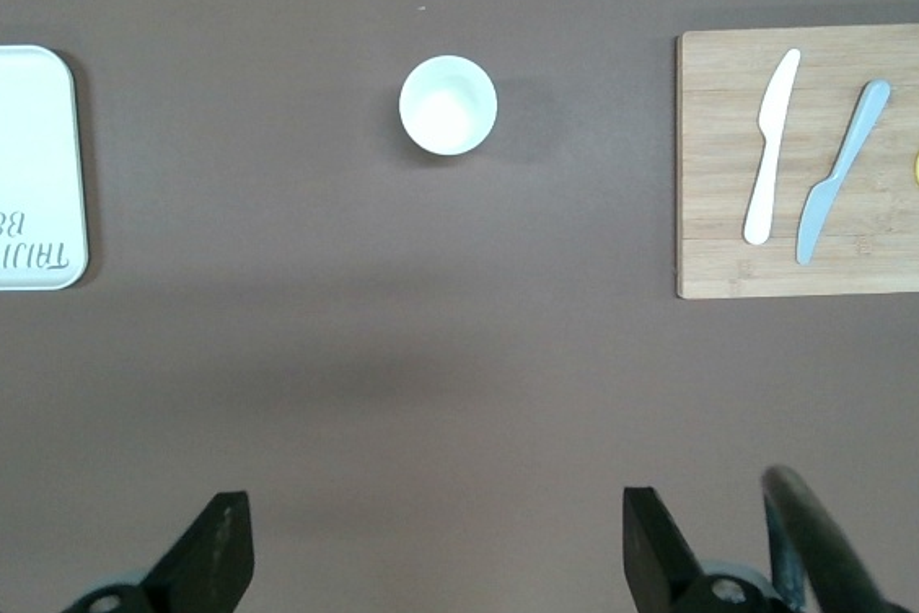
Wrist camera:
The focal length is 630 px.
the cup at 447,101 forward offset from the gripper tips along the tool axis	414 mm
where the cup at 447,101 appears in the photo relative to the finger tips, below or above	above
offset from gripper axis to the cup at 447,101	left by 13 mm / up by 160 mm
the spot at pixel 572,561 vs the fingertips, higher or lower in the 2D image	lower
